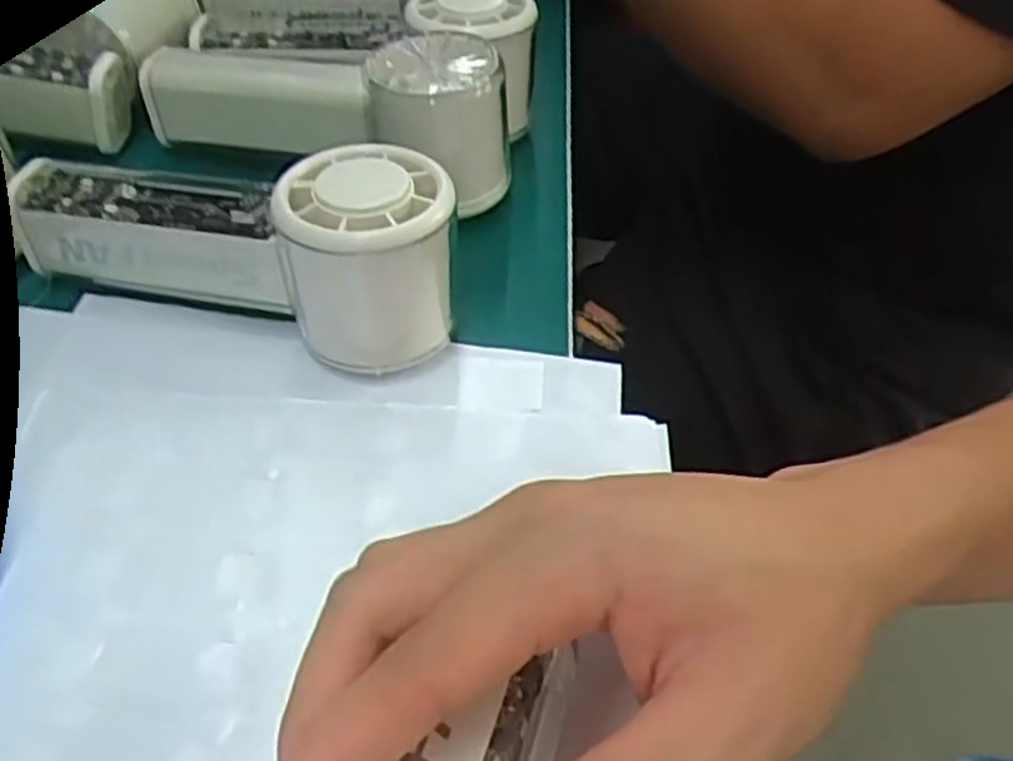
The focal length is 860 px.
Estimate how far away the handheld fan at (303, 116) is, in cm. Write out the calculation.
Edge pixels: (157, 137), (504, 118)
Real size ≈ 14.7 cm
Size in pixels = √((504 − 157)² + (137 − 118)²) = 348 px
Distance = focal length × real size ÷ size in pixels = 860 × 14.7 ÷ 348 = 36.3 cm
